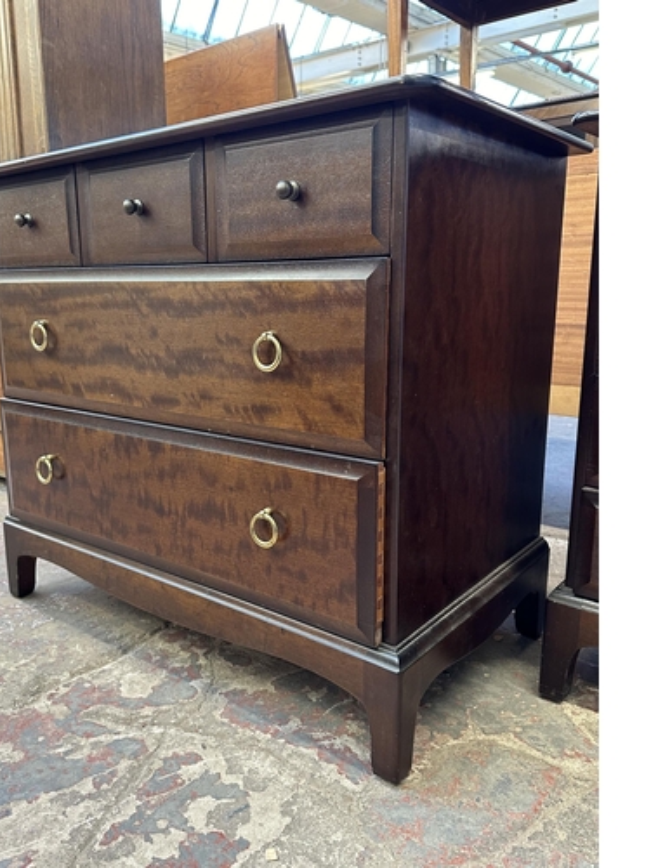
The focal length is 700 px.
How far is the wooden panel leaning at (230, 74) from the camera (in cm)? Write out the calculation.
Opposite edges: (164, 88), (290, 59)
Physical size ≈ 31.9 cm
Apparent size = sqrt((290 - 164)^2 + (88 - 59)^2) = 129 px
Depth = focal length * physical size / apparent size = 700 * 31.9 / 129 = 173.1 cm
